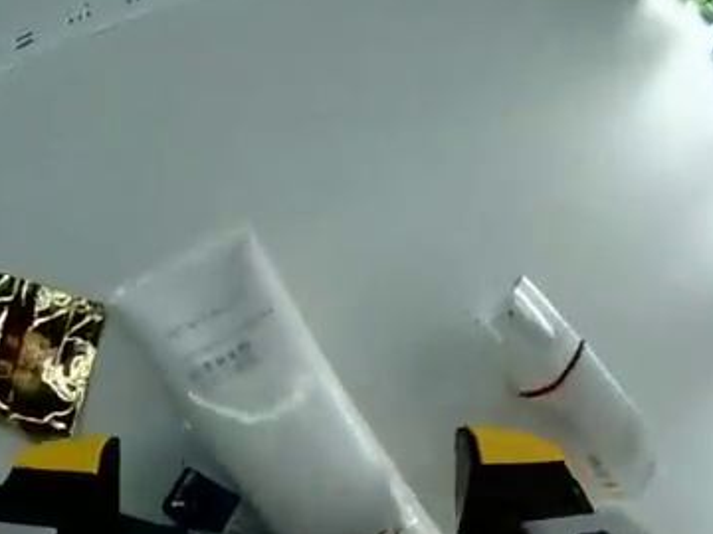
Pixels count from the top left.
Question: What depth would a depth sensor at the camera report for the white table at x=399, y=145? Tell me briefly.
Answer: Around 0.208 metres.

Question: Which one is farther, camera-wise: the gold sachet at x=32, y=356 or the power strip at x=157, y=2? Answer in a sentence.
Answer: The power strip sits farther back.

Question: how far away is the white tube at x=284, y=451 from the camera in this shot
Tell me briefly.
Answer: Approximately 0.127 metres.

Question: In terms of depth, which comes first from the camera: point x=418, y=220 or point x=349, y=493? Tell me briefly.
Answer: Point x=349, y=493, I think.

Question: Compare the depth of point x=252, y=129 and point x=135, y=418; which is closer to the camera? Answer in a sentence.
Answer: That's point x=135, y=418.

